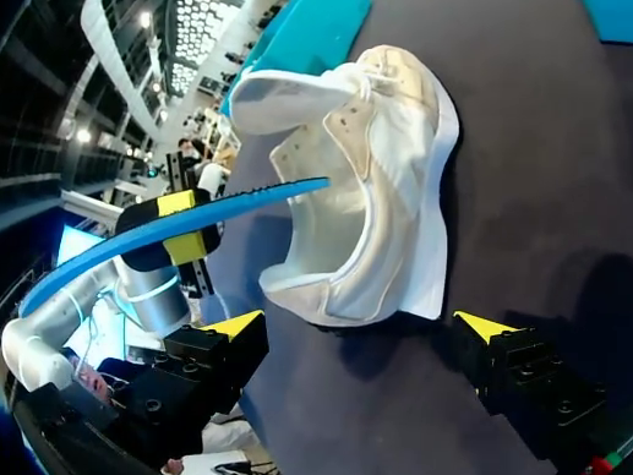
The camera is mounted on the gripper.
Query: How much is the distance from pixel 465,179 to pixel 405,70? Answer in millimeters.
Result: 111 mm.
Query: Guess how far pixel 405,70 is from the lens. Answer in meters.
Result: 0.182 m.
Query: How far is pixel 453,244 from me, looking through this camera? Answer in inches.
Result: 7.0 in.
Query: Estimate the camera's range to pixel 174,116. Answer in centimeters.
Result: 607.0 cm.
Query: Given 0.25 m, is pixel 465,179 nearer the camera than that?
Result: Yes.
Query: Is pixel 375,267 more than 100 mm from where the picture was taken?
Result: Yes.
